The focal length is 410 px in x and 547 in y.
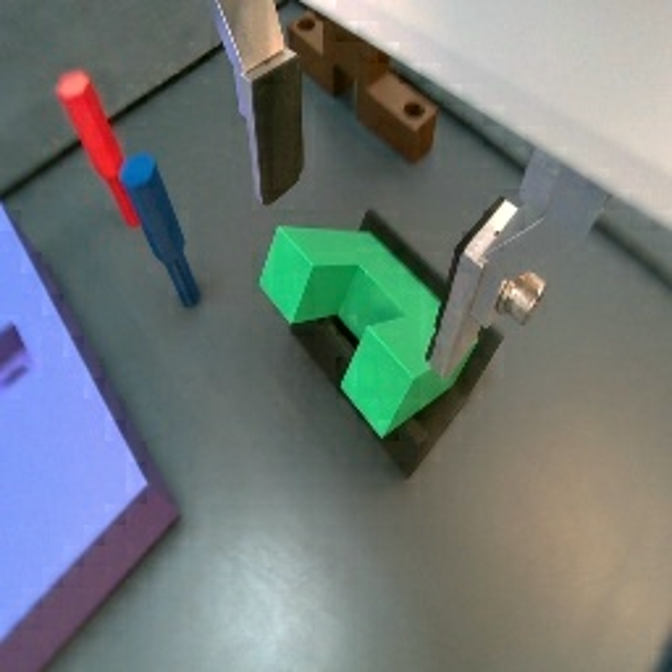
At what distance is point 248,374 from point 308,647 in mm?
140

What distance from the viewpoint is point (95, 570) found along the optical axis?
22.2 centimetres

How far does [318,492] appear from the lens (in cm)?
26.6

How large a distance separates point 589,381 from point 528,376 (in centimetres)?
4.2

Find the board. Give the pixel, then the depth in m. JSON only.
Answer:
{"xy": [53, 450], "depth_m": 0.226}

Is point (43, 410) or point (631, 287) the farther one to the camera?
point (631, 287)

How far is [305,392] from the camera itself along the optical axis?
294 mm

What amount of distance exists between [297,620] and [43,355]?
0.196m

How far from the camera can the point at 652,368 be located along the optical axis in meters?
0.289

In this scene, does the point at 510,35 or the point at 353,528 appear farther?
the point at 353,528

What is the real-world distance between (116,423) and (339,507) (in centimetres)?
13.9

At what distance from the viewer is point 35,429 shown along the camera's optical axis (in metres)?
0.232

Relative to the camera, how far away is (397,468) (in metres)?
0.270

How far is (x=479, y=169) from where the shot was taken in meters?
0.374

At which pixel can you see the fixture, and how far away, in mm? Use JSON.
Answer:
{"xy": [421, 434], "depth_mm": 227}

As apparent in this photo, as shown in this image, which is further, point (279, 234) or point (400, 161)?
point (400, 161)

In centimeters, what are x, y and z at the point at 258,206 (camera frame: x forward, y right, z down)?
(36.7, -6.2, -8.9)

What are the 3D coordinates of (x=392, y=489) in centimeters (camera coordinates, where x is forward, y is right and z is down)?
(26.4, 4.1, 7.3)

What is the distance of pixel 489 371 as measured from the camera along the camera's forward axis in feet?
0.965
